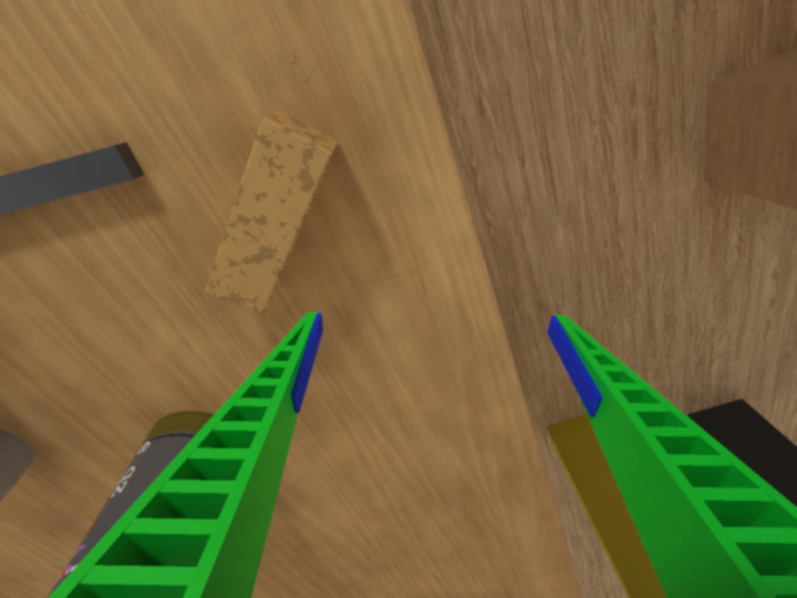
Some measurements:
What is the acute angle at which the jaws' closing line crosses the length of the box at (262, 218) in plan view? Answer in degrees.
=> 62
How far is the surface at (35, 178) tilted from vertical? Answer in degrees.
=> 90
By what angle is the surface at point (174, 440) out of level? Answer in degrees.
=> 90
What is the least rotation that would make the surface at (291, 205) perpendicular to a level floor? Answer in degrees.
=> 90
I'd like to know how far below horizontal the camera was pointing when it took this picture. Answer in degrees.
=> 59
